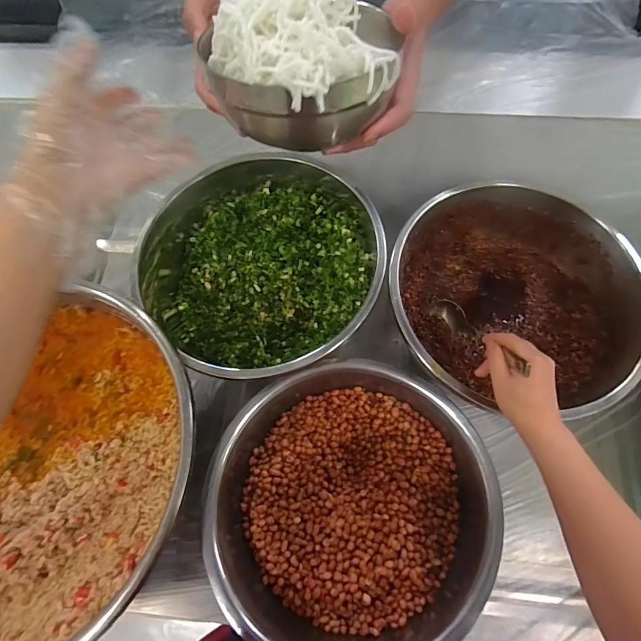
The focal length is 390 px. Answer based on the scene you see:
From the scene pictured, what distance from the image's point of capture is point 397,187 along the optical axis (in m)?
0.61

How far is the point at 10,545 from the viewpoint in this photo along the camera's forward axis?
42.4cm

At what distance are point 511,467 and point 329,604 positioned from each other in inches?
12.25

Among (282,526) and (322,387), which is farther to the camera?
(322,387)

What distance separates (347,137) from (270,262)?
28.8 centimetres

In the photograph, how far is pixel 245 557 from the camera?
0.51 metres

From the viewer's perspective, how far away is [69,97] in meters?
0.29

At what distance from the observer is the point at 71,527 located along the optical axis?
1.443 ft

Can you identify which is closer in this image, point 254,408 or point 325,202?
point 254,408

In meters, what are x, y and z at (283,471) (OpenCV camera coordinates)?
(-0.050, 0.210, 0.538)

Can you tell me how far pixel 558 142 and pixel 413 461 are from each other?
48.4 centimetres

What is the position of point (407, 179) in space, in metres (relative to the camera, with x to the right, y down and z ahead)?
(0.137, -0.223, 0.608)

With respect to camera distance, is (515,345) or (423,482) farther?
(423,482)

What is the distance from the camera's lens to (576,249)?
0.60m

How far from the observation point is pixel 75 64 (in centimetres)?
28.6

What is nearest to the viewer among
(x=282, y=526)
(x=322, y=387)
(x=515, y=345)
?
(x=515, y=345)

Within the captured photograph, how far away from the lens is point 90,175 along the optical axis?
302 mm

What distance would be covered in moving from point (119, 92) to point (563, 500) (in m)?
0.55

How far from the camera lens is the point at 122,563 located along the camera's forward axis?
43.1 centimetres

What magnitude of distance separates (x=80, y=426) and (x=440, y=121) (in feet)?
2.02

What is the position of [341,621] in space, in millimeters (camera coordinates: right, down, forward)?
(26, 360, 461)

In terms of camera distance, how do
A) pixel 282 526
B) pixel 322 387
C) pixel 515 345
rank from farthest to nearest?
pixel 322 387 > pixel 282 526 > pixel 515 345

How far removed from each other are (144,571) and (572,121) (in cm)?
74.1
